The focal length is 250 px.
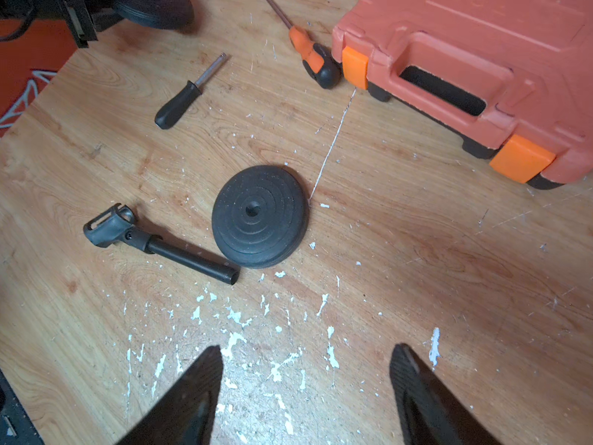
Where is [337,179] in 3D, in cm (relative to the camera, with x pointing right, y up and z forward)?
(4.8, 4.6, 28.3)

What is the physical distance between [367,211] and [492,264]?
121 millimetres

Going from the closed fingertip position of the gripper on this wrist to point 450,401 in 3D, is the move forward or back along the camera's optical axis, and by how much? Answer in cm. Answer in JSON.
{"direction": "back", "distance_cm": 2.8}

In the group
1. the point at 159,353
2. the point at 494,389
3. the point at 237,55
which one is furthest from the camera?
the point at 237,55

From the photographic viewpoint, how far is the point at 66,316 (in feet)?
1.059

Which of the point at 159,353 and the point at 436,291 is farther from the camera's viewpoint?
the point at 159,353

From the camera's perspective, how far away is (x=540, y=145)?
19.3cm

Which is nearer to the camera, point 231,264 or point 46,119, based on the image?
point 231,264

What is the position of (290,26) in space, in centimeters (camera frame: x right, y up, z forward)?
(-0.7, 27.3, 36.6)

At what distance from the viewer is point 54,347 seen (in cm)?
31.4

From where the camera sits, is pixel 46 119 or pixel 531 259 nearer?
pixel 531 259

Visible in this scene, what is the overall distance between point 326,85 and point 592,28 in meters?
0.244

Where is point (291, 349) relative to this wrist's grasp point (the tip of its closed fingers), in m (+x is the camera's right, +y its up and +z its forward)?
(-0.009, -0.066, 0.149)

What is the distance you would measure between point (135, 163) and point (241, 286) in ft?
0.802

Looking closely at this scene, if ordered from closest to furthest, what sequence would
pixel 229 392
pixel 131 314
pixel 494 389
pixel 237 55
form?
1. pixel 494 389
2. pixel 229 392
3. pixel 131 314
4. pixel 237 55

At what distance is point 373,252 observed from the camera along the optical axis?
25.1 cm

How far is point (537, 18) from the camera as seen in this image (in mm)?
214

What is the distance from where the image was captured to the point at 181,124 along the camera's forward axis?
370mm

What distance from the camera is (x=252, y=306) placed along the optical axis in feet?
0.878

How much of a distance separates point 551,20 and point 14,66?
2.658 ft

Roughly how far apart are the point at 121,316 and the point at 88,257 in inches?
3.86

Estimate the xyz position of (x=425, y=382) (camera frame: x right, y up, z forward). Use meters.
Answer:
(0.041, -0.047, 0.078)

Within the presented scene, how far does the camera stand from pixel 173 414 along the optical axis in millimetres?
68

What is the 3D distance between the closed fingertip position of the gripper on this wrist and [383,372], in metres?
0.162

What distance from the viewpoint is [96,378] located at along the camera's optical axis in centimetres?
28.8

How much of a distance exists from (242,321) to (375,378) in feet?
0.452

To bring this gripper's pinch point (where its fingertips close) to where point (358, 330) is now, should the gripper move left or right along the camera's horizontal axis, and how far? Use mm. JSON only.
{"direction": "right", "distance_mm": 54}
